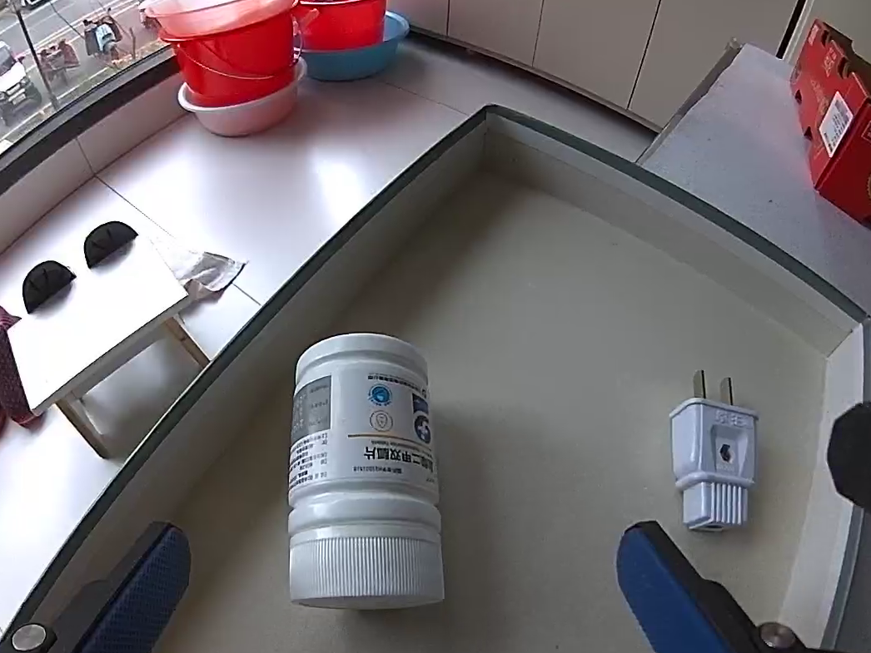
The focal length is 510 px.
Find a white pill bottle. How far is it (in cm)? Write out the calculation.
Position in the image: (363, 470)
Edges: (288, 473), (437, 469)
Size in pixels = √((437 - 288)² + (473 - 469)²) = 149 px
Actual size ≈ 3.7 cm
Depth = focal length · actual size / size in pixels = 510 · 3.7 / 149 = 12.7 cm
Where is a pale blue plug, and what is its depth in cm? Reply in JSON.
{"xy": [713, 461], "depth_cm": 14.2}
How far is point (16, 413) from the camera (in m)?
0.716
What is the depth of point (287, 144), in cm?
109.6
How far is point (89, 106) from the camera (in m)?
0.948
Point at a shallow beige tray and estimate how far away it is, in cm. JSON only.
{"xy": [582, 164], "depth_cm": 20.4}
